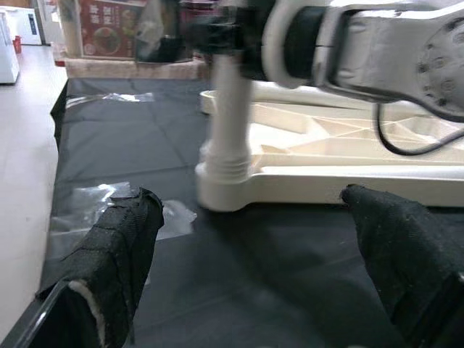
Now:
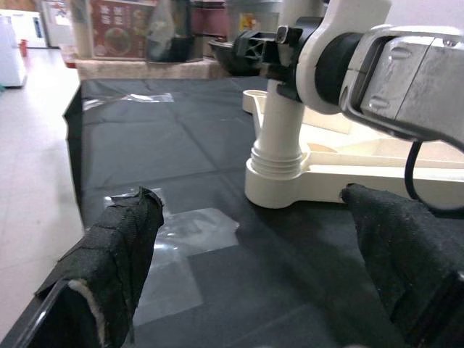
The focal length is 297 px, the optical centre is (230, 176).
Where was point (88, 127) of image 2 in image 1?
[68, 124]
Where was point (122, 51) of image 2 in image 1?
[111, 51]
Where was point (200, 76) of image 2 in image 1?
[189, 76]
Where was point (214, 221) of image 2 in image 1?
[174, 212]
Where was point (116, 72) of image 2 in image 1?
[105, 71]
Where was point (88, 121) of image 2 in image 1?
[68, 119]
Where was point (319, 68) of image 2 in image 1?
moved
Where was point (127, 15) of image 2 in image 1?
[117, 15]
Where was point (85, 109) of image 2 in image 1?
[67, 106]
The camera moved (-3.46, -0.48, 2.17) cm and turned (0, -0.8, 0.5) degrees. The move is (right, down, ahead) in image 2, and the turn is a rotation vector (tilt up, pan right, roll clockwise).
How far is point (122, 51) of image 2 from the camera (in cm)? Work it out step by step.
In image 1: (111, 51)
Lens distortion: small
Without the rotation = (111, 51) rotated by (0, 0.8, -0.5) degrees = (115, 53)
Shift in x = 115 − 122 = -7 px, too small to triangulate
Depth ≈ 107.1 cm
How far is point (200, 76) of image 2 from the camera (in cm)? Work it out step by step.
In image 1: (189, 76)
Lens distortion: small
Without the rotation = (189, 76) rotated by (0, 0.8, -0.5) degrees = (192, 77)
Shift in x = 192 − 200 = -8 px, too small to triangulate
Depth ≈ 119.5 cm
